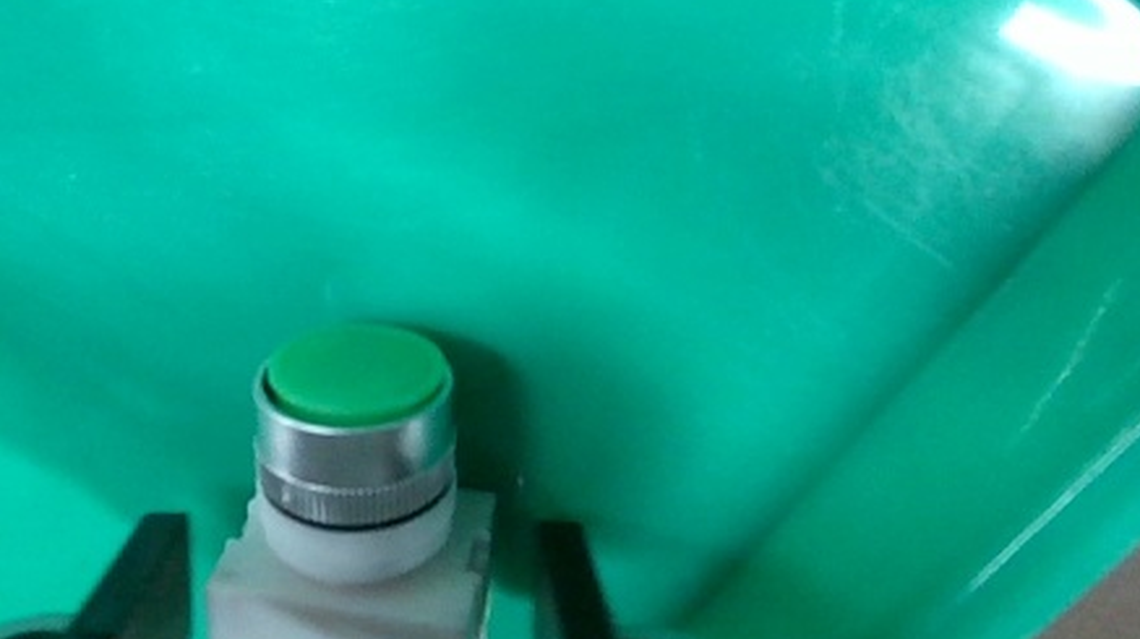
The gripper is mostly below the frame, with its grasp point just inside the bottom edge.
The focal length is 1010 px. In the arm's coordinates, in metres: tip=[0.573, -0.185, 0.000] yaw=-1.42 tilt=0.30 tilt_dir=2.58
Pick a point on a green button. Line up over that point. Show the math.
Green button: pixel (350, 569)
Going straight down, the gripper lands at: (359, 609)
Error right in the image ≈ 0.006 m
Error up in the image ≈ 0.025 m
Image right, in the arm's axes = (cos(yaw), sin(yaw)) = (cos(-1.42), sin(-1.42)) = (0.150, -0.989)
Image up, in the arm's axes = (-sin(yaw), cos(yaw)) = (0.989, 0.150)
Move = error right · image right + error up · image up = 0.006 · (0.150, -0.989) + 0.025 · (0.989, 0.150) = (0.026, -0.002) m
Goal = tip + move = (0.573, -0.185) + (0.026, -0.002) = (0.599, -0.187) m
Distance to move = √(0.026² + (-0.002)²) = 0.026 m
Lined up already (within 0.02 m)? 0.026 ≥ 0.02, so no
